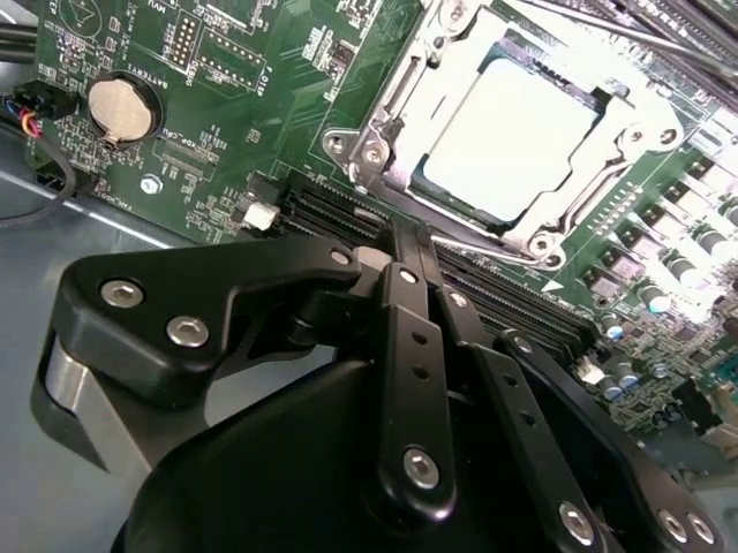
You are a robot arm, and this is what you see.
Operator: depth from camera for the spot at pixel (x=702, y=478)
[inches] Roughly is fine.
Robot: approx. 7 in
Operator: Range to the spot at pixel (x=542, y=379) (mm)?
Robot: approx. 106 mm
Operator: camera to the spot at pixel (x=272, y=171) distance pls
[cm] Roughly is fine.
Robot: approx. 16 cm
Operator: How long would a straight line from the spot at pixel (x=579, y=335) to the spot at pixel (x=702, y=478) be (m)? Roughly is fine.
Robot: approx. 0.08 m
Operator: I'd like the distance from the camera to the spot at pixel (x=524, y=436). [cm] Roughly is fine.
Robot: approx. 8 cm
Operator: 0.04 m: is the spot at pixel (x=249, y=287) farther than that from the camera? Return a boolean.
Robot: true
